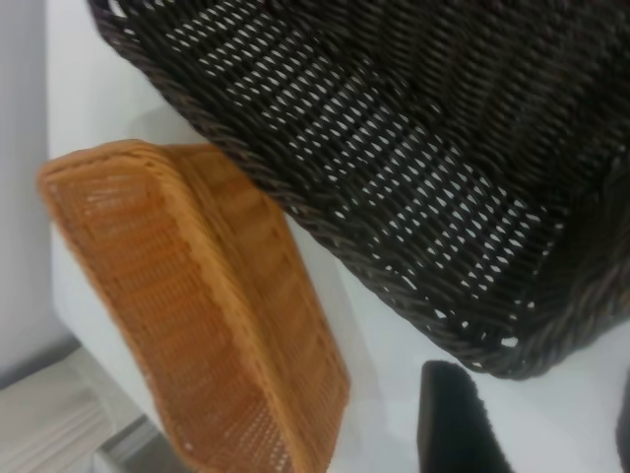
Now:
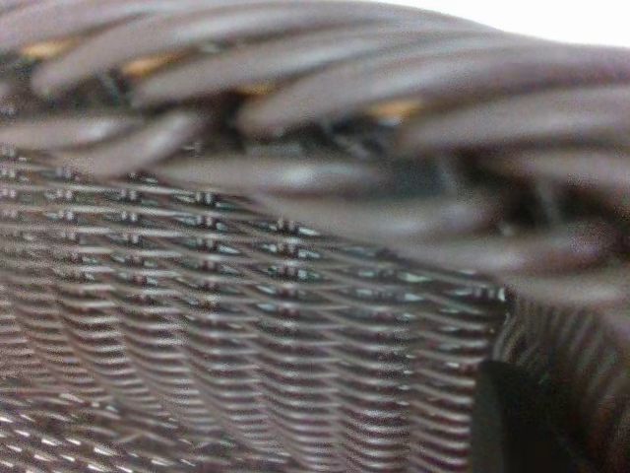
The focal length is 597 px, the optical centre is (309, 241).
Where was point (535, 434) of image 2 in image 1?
on the gripper
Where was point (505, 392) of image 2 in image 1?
on the gripper
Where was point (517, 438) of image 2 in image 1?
on the gripper
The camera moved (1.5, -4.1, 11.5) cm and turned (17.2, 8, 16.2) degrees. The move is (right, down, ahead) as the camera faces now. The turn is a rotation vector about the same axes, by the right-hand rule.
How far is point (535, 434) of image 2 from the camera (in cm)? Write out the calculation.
Same point in image 1: it moves with the camera, so can't triangulate
Depth by eye ≈ 9.5 cm
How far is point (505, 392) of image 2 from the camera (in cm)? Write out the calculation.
Same point in image 1: it moves with the camera, so can't triangulate
Depth by eye ≈ 10.7 cm
